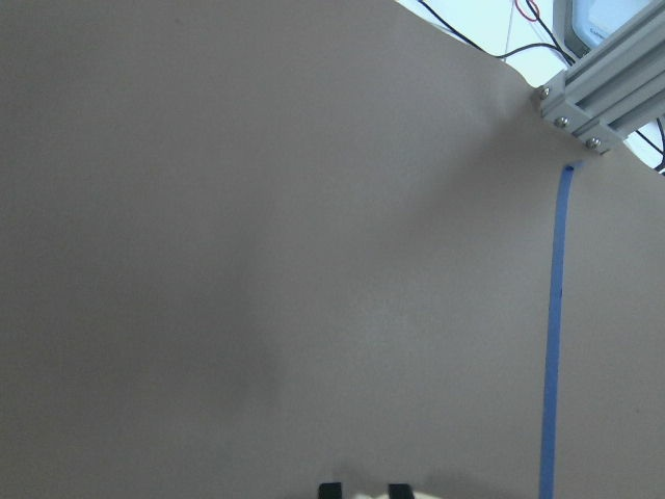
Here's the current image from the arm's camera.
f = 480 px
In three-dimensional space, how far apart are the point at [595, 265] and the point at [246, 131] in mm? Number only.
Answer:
257
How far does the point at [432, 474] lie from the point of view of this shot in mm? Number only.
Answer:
239
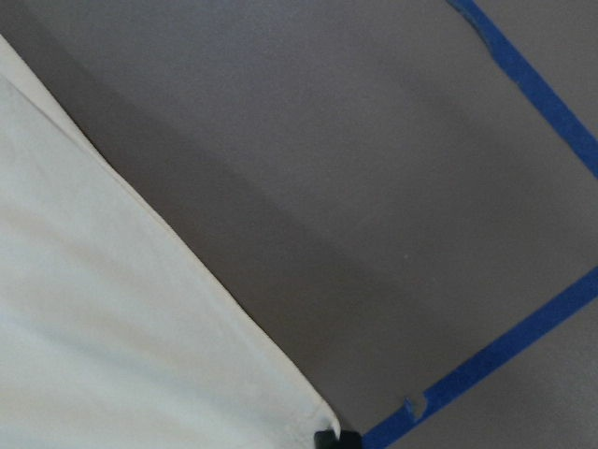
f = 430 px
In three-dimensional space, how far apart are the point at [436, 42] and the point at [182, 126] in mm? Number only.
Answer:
126
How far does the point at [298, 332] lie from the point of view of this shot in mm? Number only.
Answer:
203
